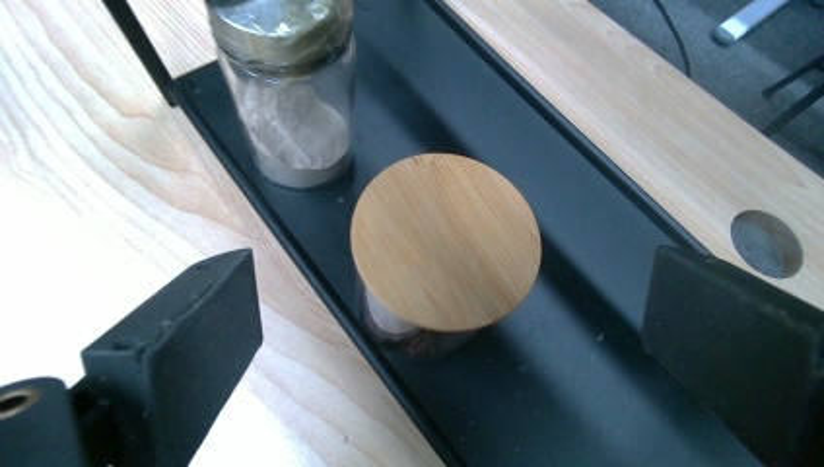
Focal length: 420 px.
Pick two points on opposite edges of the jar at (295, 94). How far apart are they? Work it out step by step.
Real size ≈ 5.2 cm
Endpoints: (232, 94), (352, 94)
Apparent size = 352 − 232 = 120 px
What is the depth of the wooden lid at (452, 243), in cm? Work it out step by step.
Real size ≈ 6.6 cm
Endpoints: (352, 243), (539, 243)
Apparent size = 539 − 352 = 187 px
Depth = focal length × real size / apparent size = 420 × 6.6 / 187 = 14.8 cm
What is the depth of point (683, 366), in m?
0.08
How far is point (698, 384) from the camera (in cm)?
7.7
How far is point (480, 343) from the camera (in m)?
0.22
